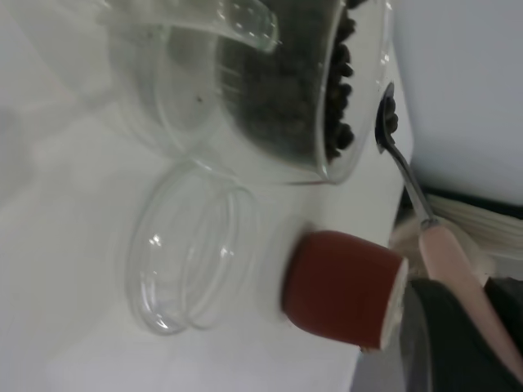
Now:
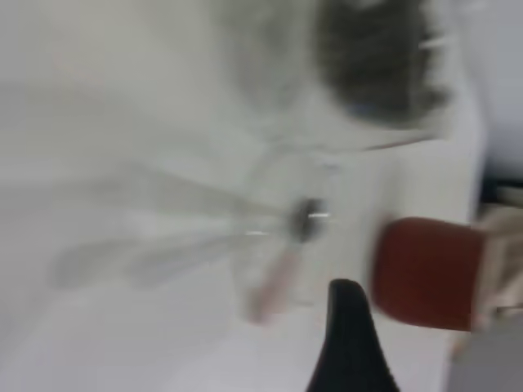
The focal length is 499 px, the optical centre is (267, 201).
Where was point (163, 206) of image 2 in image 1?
[33, 227]
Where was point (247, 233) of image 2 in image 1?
[140, 251]
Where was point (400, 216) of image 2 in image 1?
[320, 228]
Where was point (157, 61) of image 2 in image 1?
[37, 71]
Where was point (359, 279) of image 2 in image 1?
[269, 290]
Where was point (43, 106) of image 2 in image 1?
out of view
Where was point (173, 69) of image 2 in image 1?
[58, 80]
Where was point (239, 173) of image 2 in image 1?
[136, 190]
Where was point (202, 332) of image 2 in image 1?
[75, 356]
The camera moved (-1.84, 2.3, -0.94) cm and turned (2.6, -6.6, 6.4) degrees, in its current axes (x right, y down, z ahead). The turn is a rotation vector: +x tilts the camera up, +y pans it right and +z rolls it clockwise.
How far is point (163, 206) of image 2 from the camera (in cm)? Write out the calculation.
Same point in image 1: (33, 227)
Lens distortion: small
Without the rotation = (33, 227) rotated by (-2.6, 6.6, -6.4) degrees = (104, 270)
Parallax in y = 270 - 206 = 64 px
Pixels from centre = 270 - 201 = 69 px
Depth = (focal length × move down - pixels from centre × move ahead) / parallax = (499 × 2.3 - 69 × (-0.94)) / 64 = (1147.7 - (-64.86)) / 64 = 1212.56 / 64 = 18.9 cm
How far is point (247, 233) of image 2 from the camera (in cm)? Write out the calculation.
Same point in image 1: (140, 251)
Lens distortion: small
Without the rotation = (140, 251) rotated by (-2.6, 6.6, -6.4) degrees = (206, 283)
Parallax in y = 283 - 233 = 50 px
Pixels from centre = 283 - 201 = 82 px
Depth = (focal length × move down - pixels from centre × move ahead) / parallax = (499 × 2.3 - 82 × (-0.94)) / 50 = (1147.7 - (-77.08)) / 50 = 1224.78 / 50 = 24.5 cm
